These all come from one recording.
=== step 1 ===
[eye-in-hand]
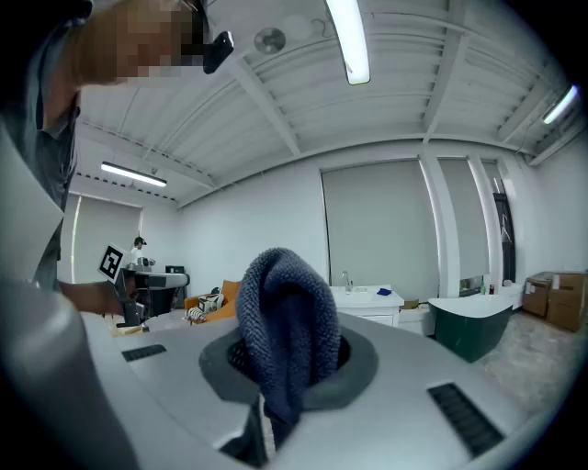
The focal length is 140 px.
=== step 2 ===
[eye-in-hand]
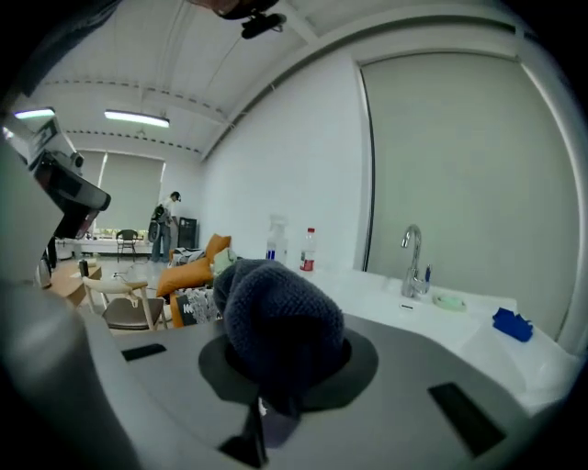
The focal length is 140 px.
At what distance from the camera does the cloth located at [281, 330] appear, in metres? That's 0.06 metres.
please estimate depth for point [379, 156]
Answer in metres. It's roughly 0.69 metres from the lens.
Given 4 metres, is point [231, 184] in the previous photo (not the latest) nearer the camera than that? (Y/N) Y
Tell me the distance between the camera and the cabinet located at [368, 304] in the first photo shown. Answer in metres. About 1.07 metres from the camera.
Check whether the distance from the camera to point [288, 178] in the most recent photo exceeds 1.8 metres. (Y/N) N
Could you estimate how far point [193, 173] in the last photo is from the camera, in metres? The camera is 2.95 metres from point [193, 173] in the last photo.
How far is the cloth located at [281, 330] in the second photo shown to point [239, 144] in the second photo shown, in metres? That's roughly 2.23 metres.
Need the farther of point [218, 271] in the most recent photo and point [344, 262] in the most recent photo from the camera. I think point [218, 271] in the most recent photo.
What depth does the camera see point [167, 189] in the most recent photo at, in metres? About 2.59 metres from the camera.
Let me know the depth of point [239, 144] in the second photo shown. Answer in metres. I'd estimate 1.65 metres.
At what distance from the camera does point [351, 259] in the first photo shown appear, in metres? Somewhere near 1.79 metres.
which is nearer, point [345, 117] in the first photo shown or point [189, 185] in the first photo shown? Point [345, 117] in the first photo shown, by the look of it.
